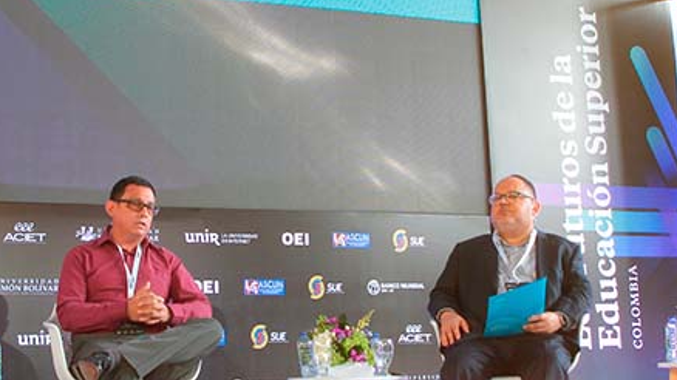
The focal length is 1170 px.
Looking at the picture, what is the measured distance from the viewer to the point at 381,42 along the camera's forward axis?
626cm

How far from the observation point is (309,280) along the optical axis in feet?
19.3

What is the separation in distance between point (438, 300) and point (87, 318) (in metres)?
1.23

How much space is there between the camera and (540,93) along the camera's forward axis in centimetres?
667

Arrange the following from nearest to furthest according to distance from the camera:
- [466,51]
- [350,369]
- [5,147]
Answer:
[350,369] < [5,147] < [466,51]

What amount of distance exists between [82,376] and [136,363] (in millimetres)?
195

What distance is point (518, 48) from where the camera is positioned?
262 inches

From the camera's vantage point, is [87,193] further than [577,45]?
No

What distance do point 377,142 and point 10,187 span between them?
1.93 m

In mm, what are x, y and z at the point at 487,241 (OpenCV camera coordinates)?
(533, 185, 4241)

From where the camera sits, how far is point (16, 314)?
5277 millimetres

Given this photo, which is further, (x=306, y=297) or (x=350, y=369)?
(x=306, y=297)

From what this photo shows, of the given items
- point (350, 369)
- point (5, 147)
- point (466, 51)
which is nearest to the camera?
point (350, 369)

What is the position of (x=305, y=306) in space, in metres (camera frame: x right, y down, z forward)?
(-0.17, 0.58, 5.87)

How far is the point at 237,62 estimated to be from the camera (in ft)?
19.3

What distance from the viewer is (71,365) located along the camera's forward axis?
3.70 metres

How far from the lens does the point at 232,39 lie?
5903mm

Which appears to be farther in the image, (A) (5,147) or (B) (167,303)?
(A) (5,147)

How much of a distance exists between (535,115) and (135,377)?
3696 mm

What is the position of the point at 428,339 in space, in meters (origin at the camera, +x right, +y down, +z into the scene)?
(0.47, 0.77, 6.13)

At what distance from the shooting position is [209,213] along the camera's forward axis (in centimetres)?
570

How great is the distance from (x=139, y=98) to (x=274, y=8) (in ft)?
2.94

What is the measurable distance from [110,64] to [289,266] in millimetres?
1333
